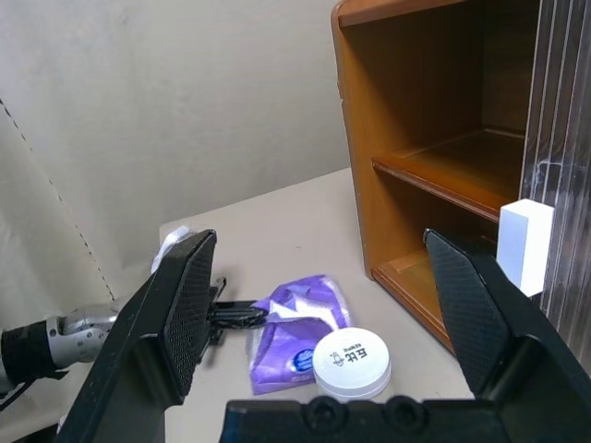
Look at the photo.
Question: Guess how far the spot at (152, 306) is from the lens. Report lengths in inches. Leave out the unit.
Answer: 2.9

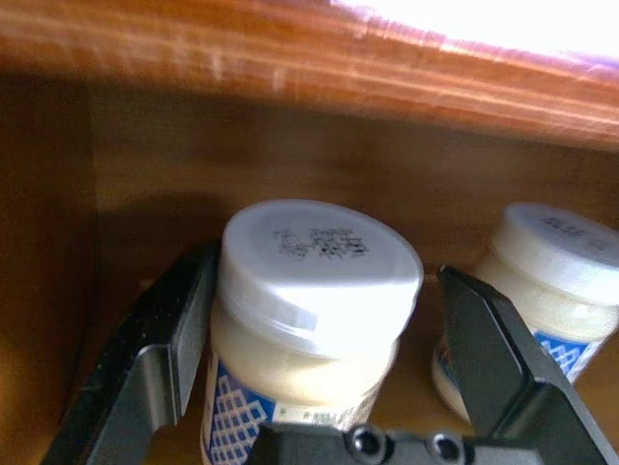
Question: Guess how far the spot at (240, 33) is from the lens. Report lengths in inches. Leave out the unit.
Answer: 2.3

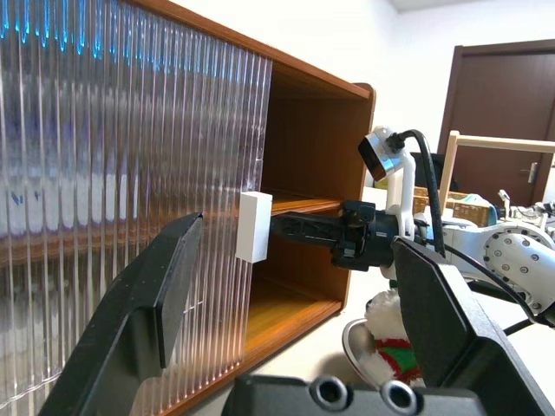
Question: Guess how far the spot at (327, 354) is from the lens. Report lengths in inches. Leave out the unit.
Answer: 15.6

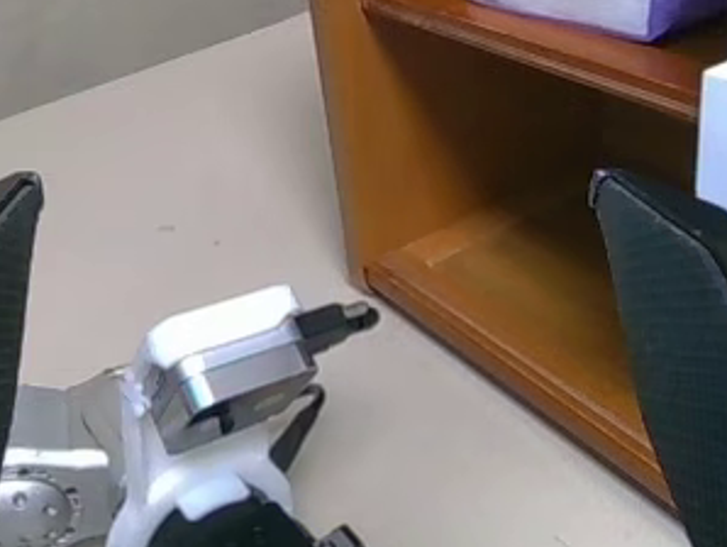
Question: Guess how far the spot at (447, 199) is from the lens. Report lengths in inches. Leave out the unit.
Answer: 18.1

